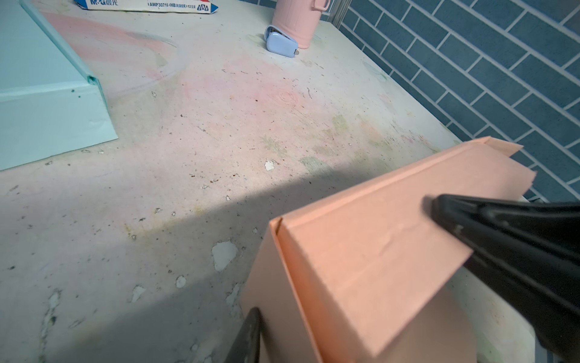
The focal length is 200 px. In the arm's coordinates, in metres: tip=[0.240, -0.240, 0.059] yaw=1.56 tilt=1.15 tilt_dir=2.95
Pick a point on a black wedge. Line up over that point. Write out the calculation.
Black wedge: at (446, 210)
Where the gripper would land: (280, 316)
Error right in the picture ≈ 0.043 m
Error up in the picture ≈ 0.026 m
Picture right, in the arm's axes = (cos(yaw), sin(yaw)) = (cos(1.56), sin(1.56)) = (0.011, 1.000)
Picture up, in the arm's axes = (-sin(yaw), cos(yaw)) = (-1.000, 0.011)
Move = error right × picture right + error up × picture up = 0.043 × (0.011, 1.000) + 0.026 × (-1.000, 0.011) = (-0.026, 0.043) m
New position = tip + move = (0.240, -0.240) + (-0.026, 0.043) = (0.214, -0.197) m
Distance to move = √((-0.026)² + 0.043²) = 0.050 m
Lined up to begin with (within 0.02 m)? 0.050 ≥ 0.02, so no
